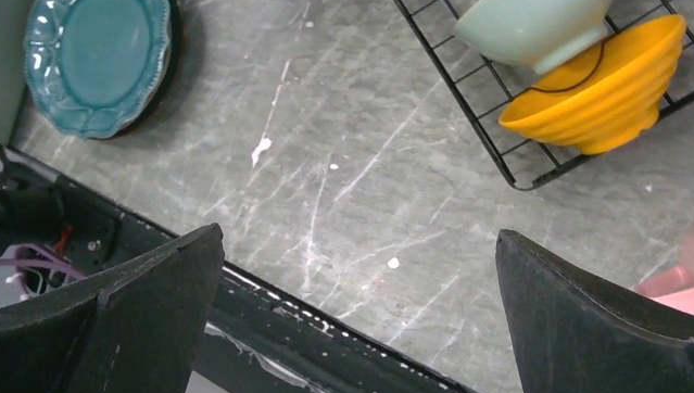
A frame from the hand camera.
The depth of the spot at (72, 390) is 81mm.
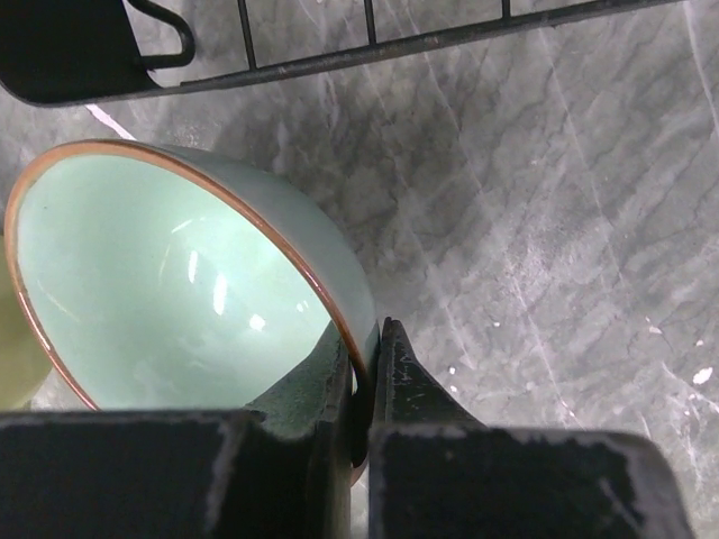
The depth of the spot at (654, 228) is 159mm.
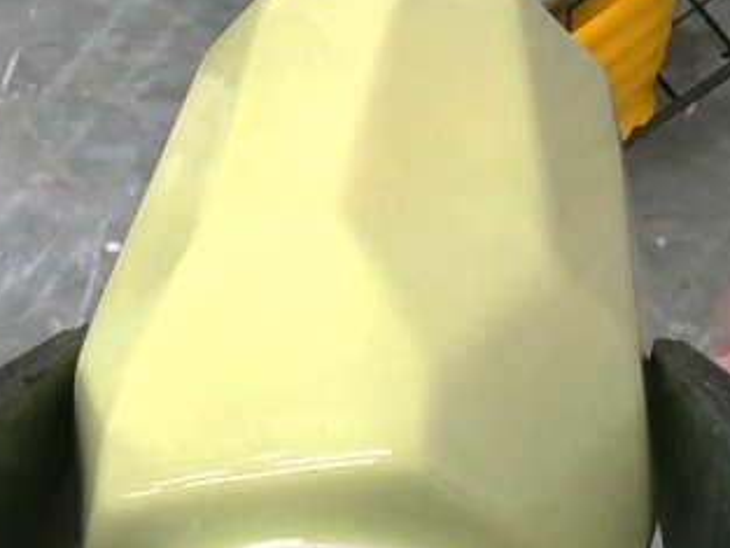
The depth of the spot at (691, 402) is 119mm.
